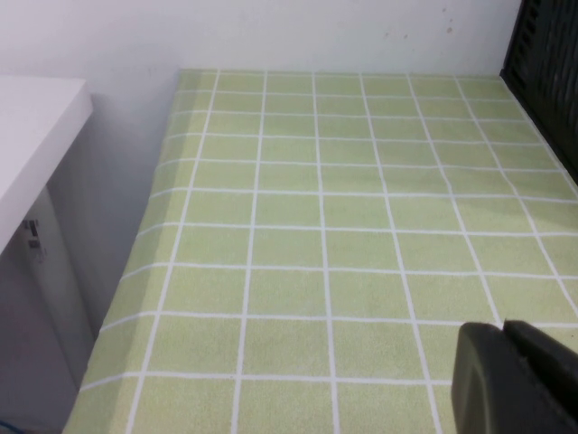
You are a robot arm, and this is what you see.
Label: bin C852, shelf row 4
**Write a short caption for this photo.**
A pale green surface with a grid of white lines, with a dark gripper part in the lower right corner.

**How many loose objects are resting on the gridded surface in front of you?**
None

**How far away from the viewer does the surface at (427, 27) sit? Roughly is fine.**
22 inches

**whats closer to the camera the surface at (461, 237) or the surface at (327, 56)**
the surface at (461, 237)

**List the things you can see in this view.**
A green surface with white grid lines, a white wall, a white slab on a grey support at the left, a black panel at the upper right and part of a dark gripper.

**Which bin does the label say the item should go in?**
Bin C852

